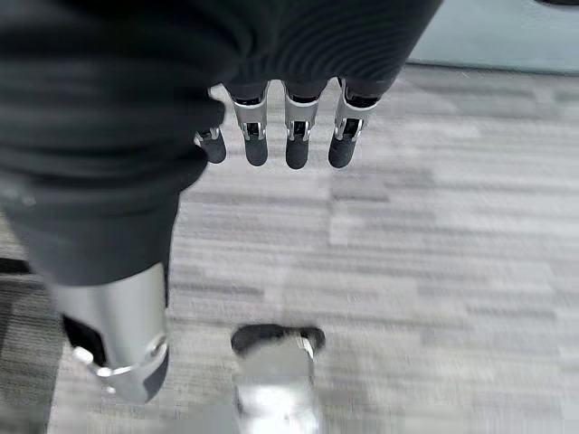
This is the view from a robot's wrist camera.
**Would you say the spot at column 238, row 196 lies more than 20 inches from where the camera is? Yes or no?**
Yes.

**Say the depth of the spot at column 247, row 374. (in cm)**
28.5 centimetres.

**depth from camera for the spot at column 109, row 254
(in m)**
0.058 metres.

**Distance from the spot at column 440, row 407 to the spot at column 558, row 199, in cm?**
49.0 centimetres.

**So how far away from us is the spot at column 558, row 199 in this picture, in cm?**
59.1 centimetres.

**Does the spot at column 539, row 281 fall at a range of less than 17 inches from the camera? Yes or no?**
No.

